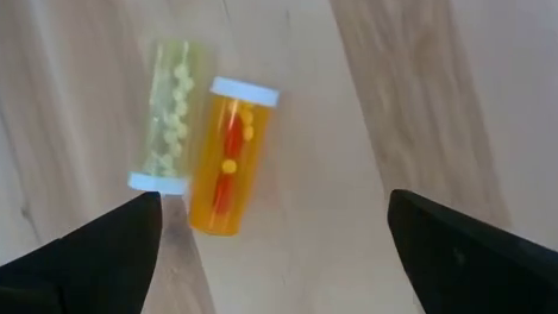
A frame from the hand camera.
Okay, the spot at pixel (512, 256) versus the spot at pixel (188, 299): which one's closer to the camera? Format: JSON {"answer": "spot at pixel (512, 256)"}
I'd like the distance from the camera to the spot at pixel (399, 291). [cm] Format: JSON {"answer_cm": 17.5}
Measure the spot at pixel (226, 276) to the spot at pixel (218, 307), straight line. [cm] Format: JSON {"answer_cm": 1.5}
